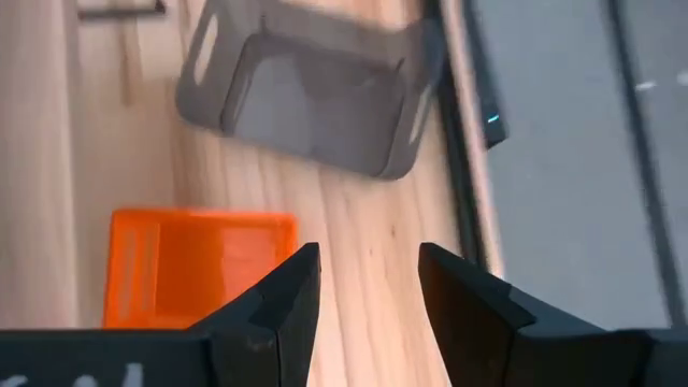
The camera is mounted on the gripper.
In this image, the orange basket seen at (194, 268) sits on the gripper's left.
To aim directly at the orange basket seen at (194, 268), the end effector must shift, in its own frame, down.
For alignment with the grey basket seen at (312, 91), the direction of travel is left.
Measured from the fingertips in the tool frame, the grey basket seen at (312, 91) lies 0.041 meters to the left, 0.027 meters up and 0.292 meters forward.
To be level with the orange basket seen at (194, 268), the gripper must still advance 0.204 meters.
